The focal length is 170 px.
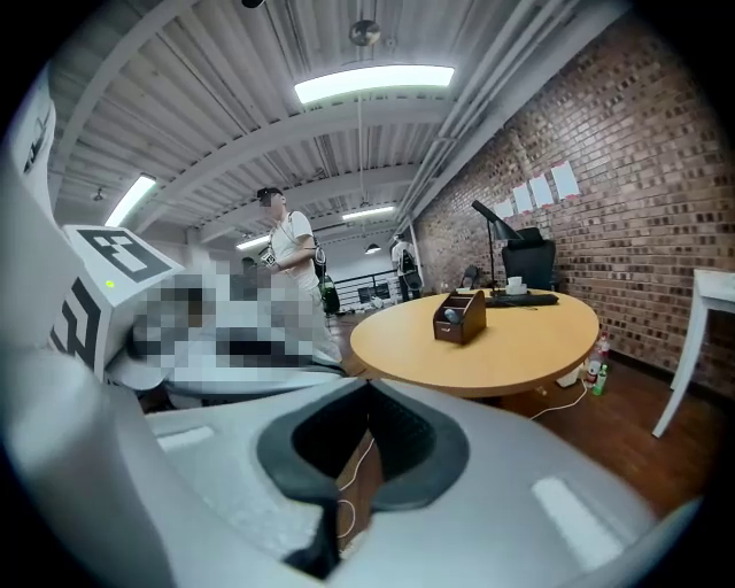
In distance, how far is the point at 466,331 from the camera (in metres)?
0.429

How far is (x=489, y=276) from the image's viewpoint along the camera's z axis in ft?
7.557

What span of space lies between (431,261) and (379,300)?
5.756ft

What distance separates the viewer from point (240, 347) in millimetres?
107

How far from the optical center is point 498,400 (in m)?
0.249

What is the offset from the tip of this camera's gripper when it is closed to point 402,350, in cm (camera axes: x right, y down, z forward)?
(10.3, 11.7, 37.3)

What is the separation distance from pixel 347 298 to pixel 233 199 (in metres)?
3.530

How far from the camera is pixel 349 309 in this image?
4650 millimetres

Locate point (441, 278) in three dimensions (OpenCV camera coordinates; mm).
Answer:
(1790, -332, 4087)

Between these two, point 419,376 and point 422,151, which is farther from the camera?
point 422,151

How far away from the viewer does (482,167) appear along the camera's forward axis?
178.5cm

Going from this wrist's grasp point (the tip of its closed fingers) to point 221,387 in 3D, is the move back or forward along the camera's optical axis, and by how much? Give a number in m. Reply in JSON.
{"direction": "back", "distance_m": 0.044}

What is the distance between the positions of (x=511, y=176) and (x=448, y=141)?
39.42 inches

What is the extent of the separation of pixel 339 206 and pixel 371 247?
140.8cm

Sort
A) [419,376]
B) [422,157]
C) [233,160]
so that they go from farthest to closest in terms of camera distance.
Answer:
[422,157] > [233,160] > [419,376]

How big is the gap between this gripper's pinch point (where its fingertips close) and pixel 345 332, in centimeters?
323.3

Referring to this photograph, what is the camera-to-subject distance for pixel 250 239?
4.010 metres

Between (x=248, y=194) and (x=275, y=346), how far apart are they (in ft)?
12.864

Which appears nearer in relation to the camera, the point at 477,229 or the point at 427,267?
the point at 477,229

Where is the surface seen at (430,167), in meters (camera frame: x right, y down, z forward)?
(1.037, -2.127, 2.487)

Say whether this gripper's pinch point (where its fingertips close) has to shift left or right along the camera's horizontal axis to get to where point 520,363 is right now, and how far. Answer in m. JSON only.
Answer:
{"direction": "right", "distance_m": 0.318}

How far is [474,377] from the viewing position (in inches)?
11.24

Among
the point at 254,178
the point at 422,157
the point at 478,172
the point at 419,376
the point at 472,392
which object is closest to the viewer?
the point at 472,392

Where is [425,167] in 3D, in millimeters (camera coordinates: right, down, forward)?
(952, -2113, 2484)

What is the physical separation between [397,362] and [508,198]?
7.672 feet

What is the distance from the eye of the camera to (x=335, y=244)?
4743 millimetres

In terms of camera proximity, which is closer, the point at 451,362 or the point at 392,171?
the point at 451,362
